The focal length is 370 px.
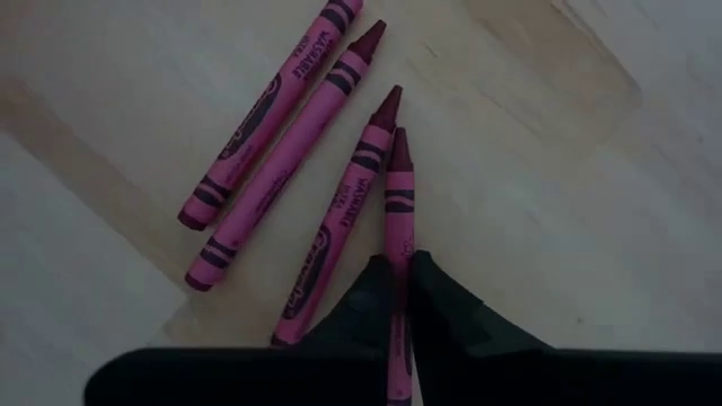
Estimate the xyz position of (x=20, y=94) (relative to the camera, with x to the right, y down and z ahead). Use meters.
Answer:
(-0.097, -0.031, 0.102)

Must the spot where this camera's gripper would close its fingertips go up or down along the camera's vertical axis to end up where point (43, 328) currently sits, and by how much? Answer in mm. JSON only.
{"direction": "down", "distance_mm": 18}

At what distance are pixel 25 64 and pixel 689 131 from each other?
0.191 m

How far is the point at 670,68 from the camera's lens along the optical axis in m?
0.104

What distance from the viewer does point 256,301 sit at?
10.7 cm

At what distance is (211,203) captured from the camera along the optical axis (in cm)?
10.0

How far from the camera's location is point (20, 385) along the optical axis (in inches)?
4.24

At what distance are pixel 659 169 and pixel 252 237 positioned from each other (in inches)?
4.75

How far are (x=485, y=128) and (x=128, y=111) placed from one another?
102 millimetres

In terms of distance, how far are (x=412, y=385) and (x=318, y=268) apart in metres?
0.044

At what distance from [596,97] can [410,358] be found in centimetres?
9.1

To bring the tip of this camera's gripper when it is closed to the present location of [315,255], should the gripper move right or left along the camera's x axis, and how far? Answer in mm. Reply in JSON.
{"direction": "left", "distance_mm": 24}

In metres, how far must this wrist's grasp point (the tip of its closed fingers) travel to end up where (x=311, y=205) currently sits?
0.032

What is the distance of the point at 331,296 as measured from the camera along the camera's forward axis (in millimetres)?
107

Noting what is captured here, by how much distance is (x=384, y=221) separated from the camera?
0.106m

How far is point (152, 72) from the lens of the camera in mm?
102

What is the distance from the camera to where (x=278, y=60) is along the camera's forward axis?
10.3 centimetres

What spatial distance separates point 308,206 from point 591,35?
0.310 feet

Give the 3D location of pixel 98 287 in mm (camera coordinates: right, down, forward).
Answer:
(-78, 24, 106)

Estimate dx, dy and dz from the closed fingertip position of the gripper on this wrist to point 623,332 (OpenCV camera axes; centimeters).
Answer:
(6.7, 2.0, 0.0)

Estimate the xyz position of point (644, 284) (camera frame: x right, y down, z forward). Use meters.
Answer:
(0.084, 0.024, 0.108)

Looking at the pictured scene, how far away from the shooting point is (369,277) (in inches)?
3.36
